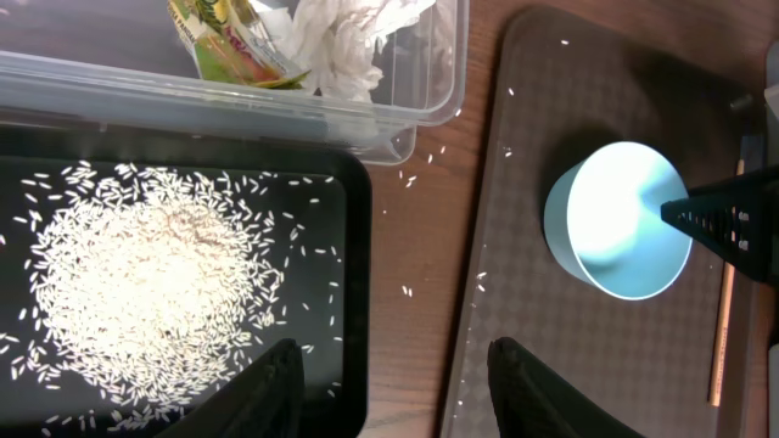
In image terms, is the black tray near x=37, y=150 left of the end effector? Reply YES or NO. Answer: YES
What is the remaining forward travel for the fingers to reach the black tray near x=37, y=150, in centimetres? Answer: 15.6 centimetres
